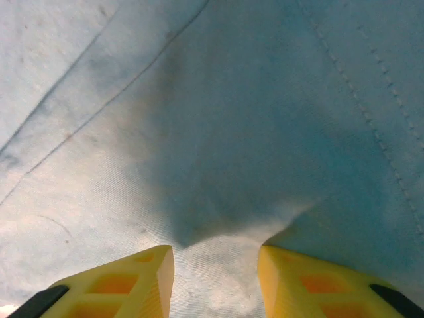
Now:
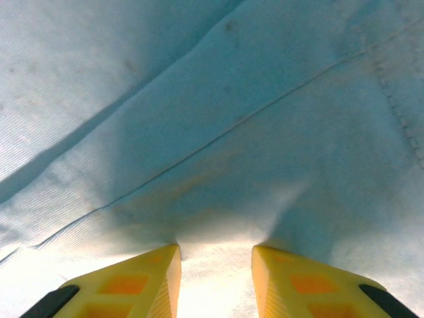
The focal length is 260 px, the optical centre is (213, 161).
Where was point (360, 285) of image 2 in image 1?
on the gripper
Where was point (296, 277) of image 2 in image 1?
on the gripper
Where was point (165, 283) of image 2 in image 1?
on the gripper
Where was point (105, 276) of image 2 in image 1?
on the gripper
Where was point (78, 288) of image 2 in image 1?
on the gripper
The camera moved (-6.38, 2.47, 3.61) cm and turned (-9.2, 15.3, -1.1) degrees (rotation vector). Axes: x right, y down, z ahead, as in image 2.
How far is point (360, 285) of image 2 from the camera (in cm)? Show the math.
Same point in image 1: it moves with the camera, so can't triangulate
Depth ≈ 6.2 cm
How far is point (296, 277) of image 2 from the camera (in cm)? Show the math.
Same point in image 1: it moves with the camera, so can't triangulate
Depth ≈ 6.9 cm
